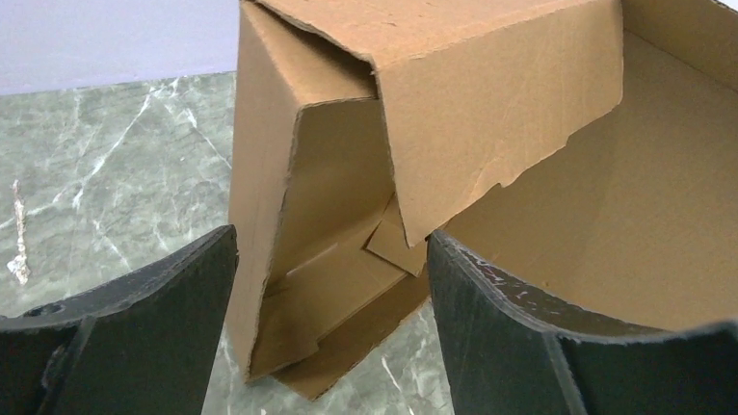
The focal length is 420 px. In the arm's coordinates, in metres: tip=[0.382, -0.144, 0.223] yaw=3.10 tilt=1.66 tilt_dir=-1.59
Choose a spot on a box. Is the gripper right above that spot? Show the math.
Box: pixel (424, 77)
Where the gripper would land: (269, 407)
Error right in the image ≈ 0.017 m
Error up in the image ≈ 0.024 m
Image right, in the arm's axes = (cos(yaw), sin(yaw)) = (cos(3.10), sin(3.10)) = (-0.999, 0.042)
Image up, in the arm's axes = (-sin(yaw), cos(yaw)) = (-0.042, -0.999)
Move = error right × image right + error up × image up = 0.017 × (-0.999, 0.042) + 0.024 × (-0.042, -0.999) = (-0.018, -0.023) m
Target = tip + move = (0.382, -0.144) + (-0.018, -0.023) = (0.364, -0.167) m
Length of the move = √((-0.018)² + (-0.023)²) = 0.029 m
Lined up (within 0.02 m)? 0.029 ≥ 0.02, so no
